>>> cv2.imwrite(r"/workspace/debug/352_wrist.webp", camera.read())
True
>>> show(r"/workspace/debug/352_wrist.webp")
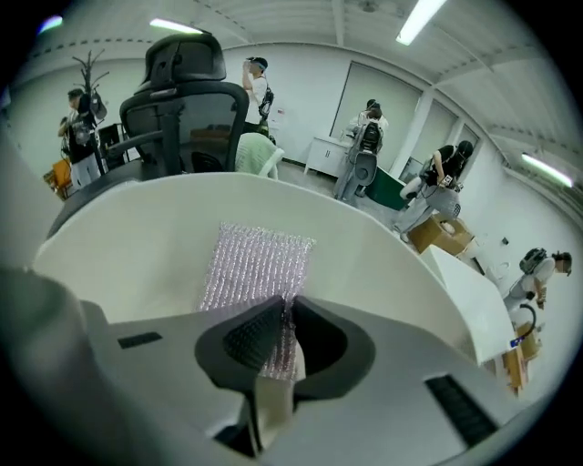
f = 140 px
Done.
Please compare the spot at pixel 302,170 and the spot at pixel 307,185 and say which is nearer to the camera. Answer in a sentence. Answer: Of the spot at pixel 302,170 and the spot at pixel 307,185, the camera is closer to the spot at pixel 307,185.
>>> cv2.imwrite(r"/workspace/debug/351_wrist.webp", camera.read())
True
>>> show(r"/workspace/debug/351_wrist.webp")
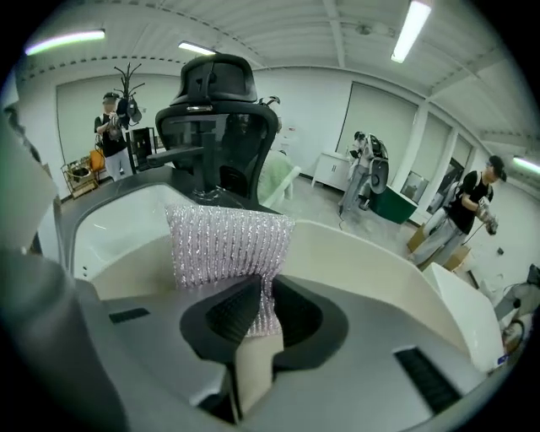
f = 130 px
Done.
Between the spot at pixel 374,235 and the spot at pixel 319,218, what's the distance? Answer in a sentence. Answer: The vector from the spot at pixel 374,235 to the spot at pixel 319,218 has a length of 0.92m.
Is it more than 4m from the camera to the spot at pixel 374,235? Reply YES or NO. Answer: NO
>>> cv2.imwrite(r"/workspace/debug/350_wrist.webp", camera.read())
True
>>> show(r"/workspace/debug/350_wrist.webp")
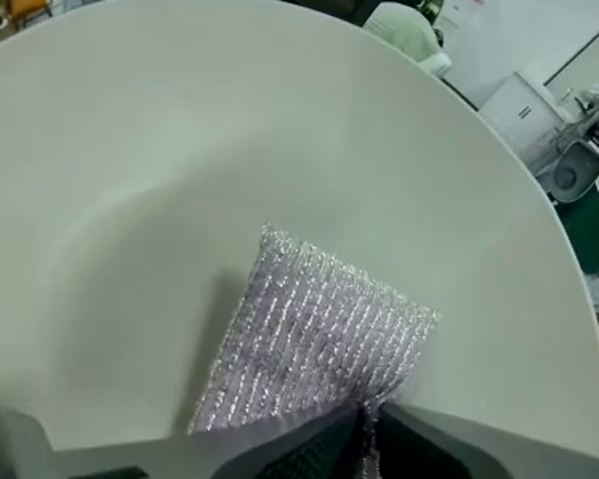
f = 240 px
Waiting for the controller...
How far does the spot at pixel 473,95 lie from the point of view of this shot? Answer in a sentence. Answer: The spot at pixel 473,95 lies at roughly 2.18m from the camera.
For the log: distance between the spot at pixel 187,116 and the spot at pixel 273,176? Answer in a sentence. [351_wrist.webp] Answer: In the real scene, the spot at pixel 187,116 and the spot at pixel 273,176 are separated by 0.54m, point to point.
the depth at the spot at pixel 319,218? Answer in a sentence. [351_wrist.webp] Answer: The spot at pixel 319,218 has a depth from the camera of 1.74m.
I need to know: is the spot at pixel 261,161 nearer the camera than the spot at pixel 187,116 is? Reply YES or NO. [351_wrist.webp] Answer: NO
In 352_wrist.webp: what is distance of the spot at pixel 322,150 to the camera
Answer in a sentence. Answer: The camera sees the spot at pixel 322,150 at a depth of 2.40m.
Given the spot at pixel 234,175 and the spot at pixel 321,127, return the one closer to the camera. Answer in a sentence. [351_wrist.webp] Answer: Measured from the camera, the closer of the spot at pixel 234,175 and the spot at pixel 321,127 is the spot at pixel 234,175.
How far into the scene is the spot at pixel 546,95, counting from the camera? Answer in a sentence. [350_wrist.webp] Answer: Along the camera's viewing axis, the spot at pixel 546,95 is 1.41m out.
